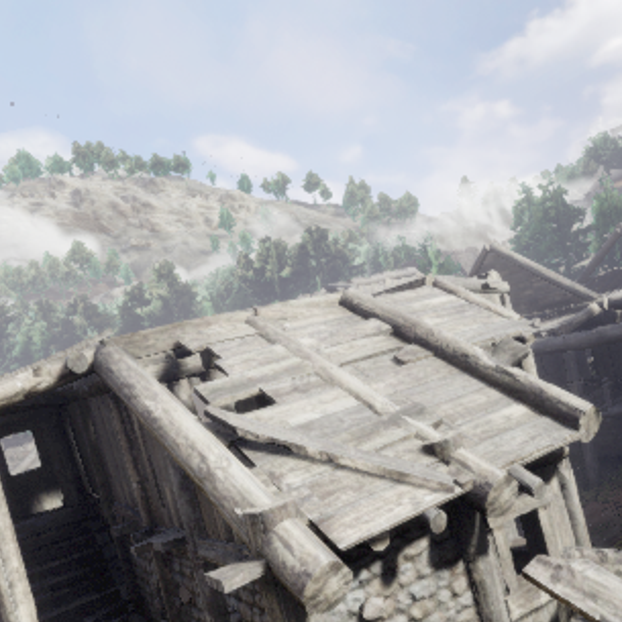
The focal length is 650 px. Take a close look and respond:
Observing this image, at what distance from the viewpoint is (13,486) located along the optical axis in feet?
54.3

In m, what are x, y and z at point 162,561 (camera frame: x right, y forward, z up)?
(-2.35, 10.89, -4.15)

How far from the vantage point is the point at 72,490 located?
15060 millimetres

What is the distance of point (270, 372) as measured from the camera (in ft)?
34.8

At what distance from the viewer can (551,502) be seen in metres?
9.04

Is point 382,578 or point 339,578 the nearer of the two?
point 339,578

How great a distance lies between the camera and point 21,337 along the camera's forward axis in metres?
88.0

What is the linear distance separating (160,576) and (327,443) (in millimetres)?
4520

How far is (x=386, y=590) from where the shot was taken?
7391mm

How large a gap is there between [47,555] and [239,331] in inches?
274

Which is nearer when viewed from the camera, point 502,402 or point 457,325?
point 502,402

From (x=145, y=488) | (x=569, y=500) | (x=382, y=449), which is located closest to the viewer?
(x=382, y=449)

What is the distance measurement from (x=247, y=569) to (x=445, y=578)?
270cm

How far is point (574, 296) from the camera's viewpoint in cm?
2233

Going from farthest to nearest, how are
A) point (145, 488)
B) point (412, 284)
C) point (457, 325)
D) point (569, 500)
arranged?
point (412, 284) > point (457, 325) > point (145, 488) > point (569, 500)

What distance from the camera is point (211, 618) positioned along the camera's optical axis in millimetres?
8772

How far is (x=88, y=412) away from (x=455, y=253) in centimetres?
4858

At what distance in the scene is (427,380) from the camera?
404 inches

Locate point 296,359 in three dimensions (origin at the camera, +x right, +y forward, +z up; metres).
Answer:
(-0.16, 10.94, -0.86)

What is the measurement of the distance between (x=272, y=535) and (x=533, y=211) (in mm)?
47585

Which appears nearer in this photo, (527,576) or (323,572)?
(527,576)

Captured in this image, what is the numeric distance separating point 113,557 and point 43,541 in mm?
1666

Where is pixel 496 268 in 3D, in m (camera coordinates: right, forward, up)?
(7.44, 25.35, 1.63)
